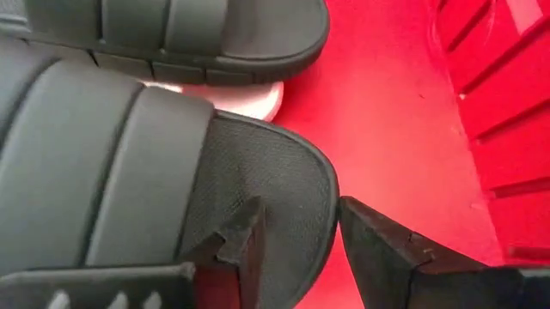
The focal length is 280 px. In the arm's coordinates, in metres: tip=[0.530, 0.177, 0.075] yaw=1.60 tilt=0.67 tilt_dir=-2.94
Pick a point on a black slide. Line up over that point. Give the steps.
Black slide: at (159, 187)
Where the gripper would land: (303, 205)
Offset right in the picture ≈ -0.037 m
Offset up in the picture ≈ 0.000 m
Picture right, in the arm's axes = (cos(yaw), sin(yaw)) = (cos(1.60), sin(1.60)) = (-0.029, 1.000)
Picture up, in the arm's axes = (-sin(yaw), cos(yaw)) = (-1.000, -0.029)
Move = offset right × picture right + offset up × picture up = -0.037 × (-0.029, 1.000) + 0.000 × (-1.000, -0.029) = (0.001, -0.037) m
Target = tip + move = (0.530, 0.177) + (0.001, -0.037) = (0.531, 0.140) m
Distance to move = √(0.001² + (-0.037)²) = 0.037 m
Lined up before the move (within 0.02 m)? 0.037 ≥ 0.02, so no
